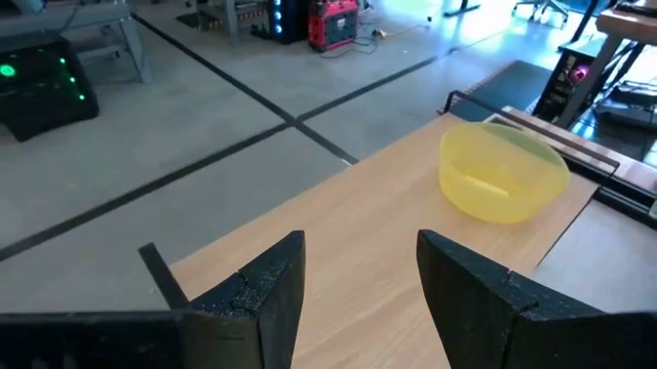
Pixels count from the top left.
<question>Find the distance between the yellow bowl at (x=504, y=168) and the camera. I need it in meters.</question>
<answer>~0.370 meters.</answer>
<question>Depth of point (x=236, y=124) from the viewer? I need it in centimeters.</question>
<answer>~216.8 centimeters.</answer>
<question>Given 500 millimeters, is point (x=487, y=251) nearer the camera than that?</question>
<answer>Yes.</answer>
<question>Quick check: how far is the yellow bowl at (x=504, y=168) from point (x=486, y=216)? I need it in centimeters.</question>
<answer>~8.1 centimeters.</answer>
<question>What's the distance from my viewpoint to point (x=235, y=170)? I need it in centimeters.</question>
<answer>~184.1 centimeters.</answer>
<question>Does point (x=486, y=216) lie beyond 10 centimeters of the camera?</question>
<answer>Yes.</answer>
